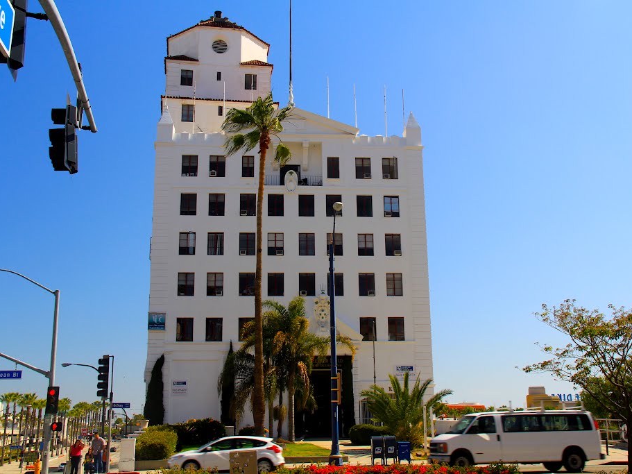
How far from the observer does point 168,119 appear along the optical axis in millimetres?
48653

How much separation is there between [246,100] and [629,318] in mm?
41023

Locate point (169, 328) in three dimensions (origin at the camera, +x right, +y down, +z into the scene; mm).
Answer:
(-9705, 6071, 44290)

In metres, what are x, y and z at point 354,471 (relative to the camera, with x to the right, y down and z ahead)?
(1.09, 6.69, 18.95)

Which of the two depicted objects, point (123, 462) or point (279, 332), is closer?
point (123, 462)

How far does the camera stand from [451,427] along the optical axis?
78.1 feet

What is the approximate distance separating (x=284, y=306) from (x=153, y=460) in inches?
615

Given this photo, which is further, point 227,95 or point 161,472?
point 227,95

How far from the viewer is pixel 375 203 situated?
4796 centimetres

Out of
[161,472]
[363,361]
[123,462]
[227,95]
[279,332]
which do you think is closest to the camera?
[161,472]

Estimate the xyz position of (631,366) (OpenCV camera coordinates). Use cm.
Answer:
(1106, 454, 2309)

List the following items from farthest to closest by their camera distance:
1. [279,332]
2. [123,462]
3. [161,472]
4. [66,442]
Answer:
1. [66,442]
2. [279,332]
3. [123,462]
4. [161,472]

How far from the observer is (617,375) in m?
22.4

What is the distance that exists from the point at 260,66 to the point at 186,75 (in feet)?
20.8

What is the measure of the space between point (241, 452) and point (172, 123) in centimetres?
3409

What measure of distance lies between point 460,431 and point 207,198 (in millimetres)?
28912

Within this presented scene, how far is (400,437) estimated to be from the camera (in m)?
33.6

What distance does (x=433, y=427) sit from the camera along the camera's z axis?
3507 centimetres

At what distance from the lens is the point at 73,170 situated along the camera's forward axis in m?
9.82

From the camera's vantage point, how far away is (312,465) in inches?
793

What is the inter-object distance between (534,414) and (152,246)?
30245 mm

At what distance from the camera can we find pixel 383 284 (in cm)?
4604

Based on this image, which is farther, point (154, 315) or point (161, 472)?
point (154, 315)
